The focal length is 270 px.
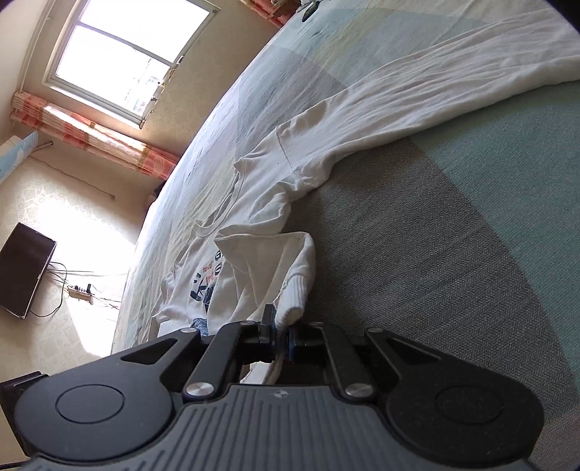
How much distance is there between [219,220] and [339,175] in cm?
25.8

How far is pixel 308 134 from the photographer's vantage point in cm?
30.9

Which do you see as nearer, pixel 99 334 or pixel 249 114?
pixel 249 114

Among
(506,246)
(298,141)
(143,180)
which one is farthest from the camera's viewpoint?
(143,180)

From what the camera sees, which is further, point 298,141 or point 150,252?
point 150,252

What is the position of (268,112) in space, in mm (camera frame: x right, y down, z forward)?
(-25, -261, 470)

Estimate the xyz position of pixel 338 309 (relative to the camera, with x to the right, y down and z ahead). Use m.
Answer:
(0.040, 0.043, 0.187)

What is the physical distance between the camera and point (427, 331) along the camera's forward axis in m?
0.130

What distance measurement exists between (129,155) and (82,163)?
0.657 metres

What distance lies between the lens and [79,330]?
1.488 m

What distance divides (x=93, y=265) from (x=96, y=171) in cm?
115.9

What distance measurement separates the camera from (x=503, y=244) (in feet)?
0.352

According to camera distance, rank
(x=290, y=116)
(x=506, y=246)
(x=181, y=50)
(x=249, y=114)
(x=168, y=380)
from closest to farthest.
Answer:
(x=168, y=380), (x=506, y=246), (x=290, y=116), (x=249, y=114), (x=181, y=50)

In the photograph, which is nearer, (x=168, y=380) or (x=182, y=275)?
(x=168, y=380)

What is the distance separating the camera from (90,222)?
2.053m

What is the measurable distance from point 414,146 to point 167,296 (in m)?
0.512

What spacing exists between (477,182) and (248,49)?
243.6 centimetres

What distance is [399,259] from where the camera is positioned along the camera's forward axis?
0.532ft

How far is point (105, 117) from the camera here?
6.714 feet

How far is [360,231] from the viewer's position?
0.647ft

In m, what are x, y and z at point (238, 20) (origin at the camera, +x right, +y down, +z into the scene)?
(-0.359, -1.923, 1.641)

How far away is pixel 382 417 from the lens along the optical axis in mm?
48

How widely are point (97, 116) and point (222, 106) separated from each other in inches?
76.73
